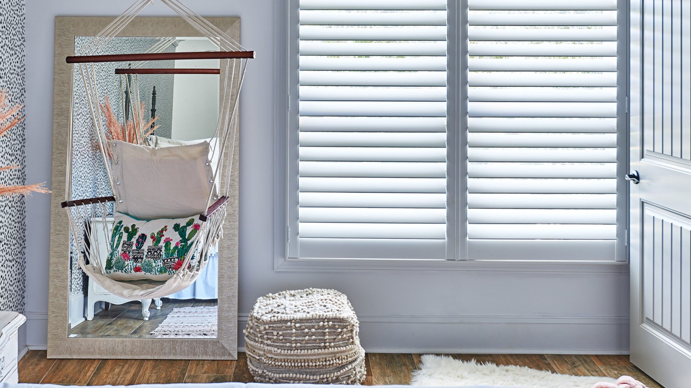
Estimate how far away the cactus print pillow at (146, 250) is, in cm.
237.5
